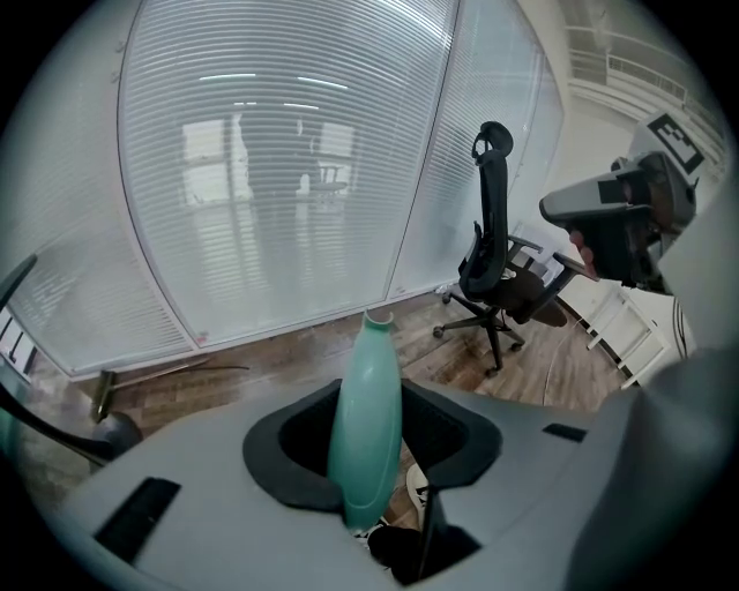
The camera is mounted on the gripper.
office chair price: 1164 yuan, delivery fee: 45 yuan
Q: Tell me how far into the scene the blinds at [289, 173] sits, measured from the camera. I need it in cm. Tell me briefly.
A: From where the picture was taken, the blinds at [289, 173] is about 46.1 cm away.
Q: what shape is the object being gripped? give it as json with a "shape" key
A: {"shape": "elongated, rounded and narrower at the top"}
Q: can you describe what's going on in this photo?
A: a gripper with black jaws is holding a smooth green object up in front of the camera. behind it there's an office-like room with a wood-look floor, glass panels with white blinds and a black swivel chair. another handheld device with a black-and-white square marker is visible on the right.
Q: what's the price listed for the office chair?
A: the office chair is listed at 1164 yuan.
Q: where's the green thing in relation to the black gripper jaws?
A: in between them
